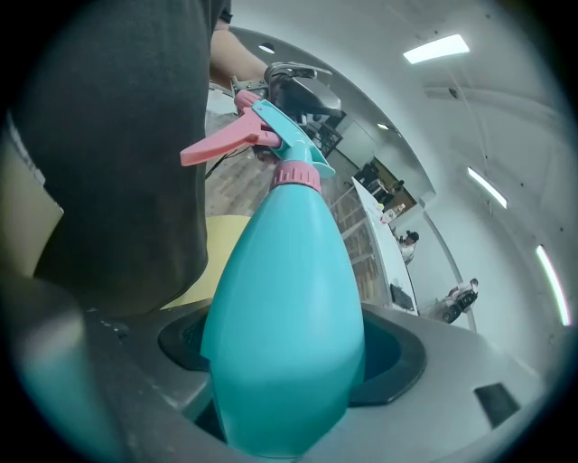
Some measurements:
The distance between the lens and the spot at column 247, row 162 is 7.1 ft.
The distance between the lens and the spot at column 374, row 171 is 11.7 ft.
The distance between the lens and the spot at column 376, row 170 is 11.9 ft.
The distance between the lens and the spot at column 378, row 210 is 5.7 ft.
